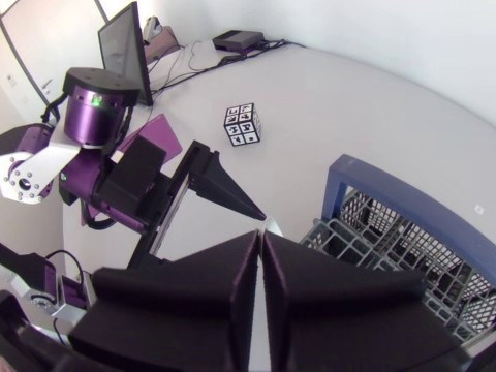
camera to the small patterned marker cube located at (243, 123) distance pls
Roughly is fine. around 45 cm
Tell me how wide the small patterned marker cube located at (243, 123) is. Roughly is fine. around 7 cm
